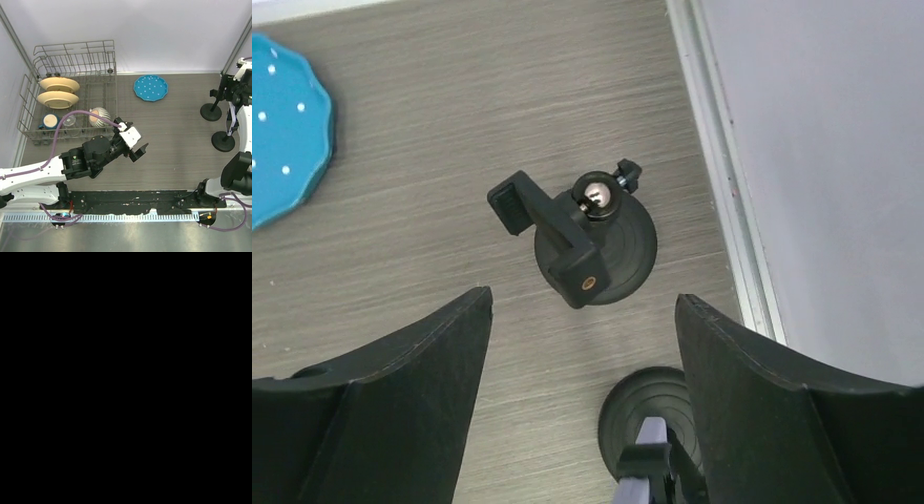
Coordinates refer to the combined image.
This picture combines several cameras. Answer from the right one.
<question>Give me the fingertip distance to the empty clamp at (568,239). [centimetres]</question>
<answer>4.2</answer>
